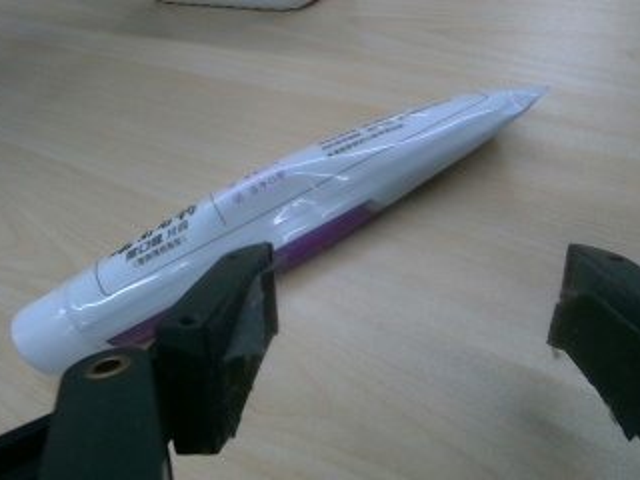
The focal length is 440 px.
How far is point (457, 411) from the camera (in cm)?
12.8
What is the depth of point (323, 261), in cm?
16.5
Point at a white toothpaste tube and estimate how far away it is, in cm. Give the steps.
Location: (299, 203)
Endpoints: (19, 351), (520, 88)
Apparent size = √((520 − 19)² + (351 − 88)²) = 566 px
Physical size ≈ 19.1 cm
Distance = focal length × physical size ÷ apparent size = 440 × 19.1 ÷ 566 = 14.8 cm
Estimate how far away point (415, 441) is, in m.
0.125
